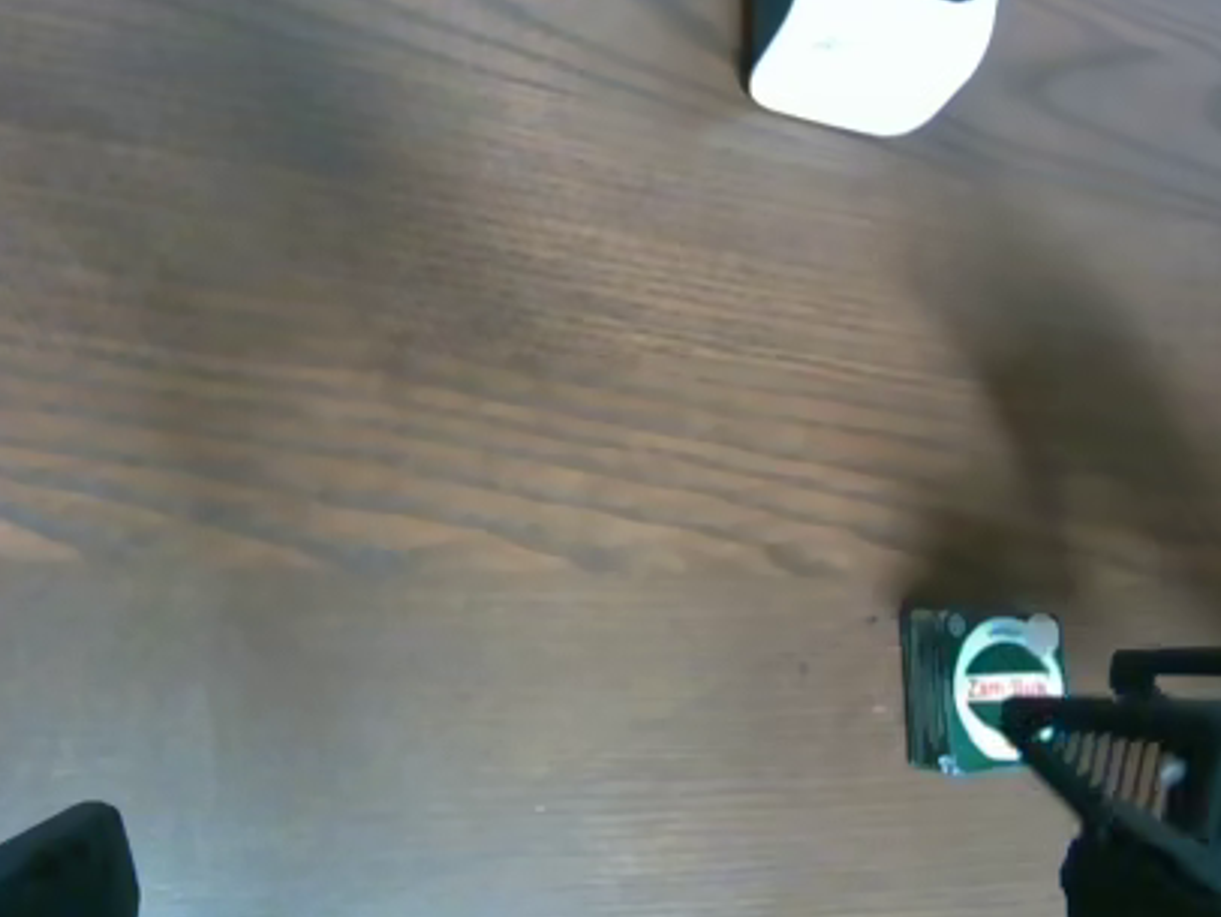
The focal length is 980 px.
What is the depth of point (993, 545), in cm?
42.4
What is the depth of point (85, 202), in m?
0.319
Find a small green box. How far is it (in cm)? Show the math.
Position in the image: (981, 659)
Opposite edges: (906, 691), (1063, 691)
Span in the image = 1063 - 906 = 157 px
Real span ≈ 6.3 cm
Depth = focal length · real span / span in the image = 980 · 6.3 / 157 = 39.3 cm
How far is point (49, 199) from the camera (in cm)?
31.5
